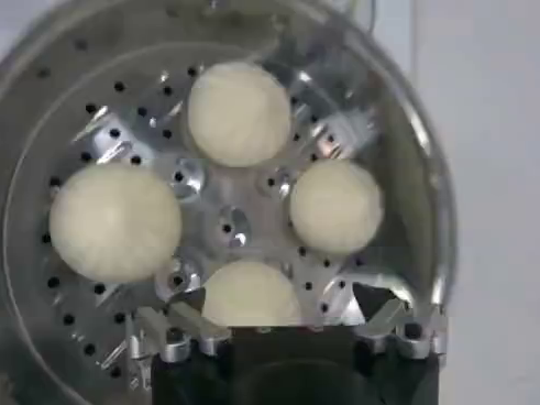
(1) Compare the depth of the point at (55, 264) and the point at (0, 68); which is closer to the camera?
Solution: the point at (0, 68)
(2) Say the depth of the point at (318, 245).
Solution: around 27.4 centimeters
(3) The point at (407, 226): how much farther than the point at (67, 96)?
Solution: around 3.7 centimeters
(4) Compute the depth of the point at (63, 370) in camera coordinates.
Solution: around 21.0 centimeters
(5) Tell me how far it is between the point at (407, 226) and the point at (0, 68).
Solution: around 26.0 centimeters
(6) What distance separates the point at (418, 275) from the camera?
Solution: around 25.4 centimeters
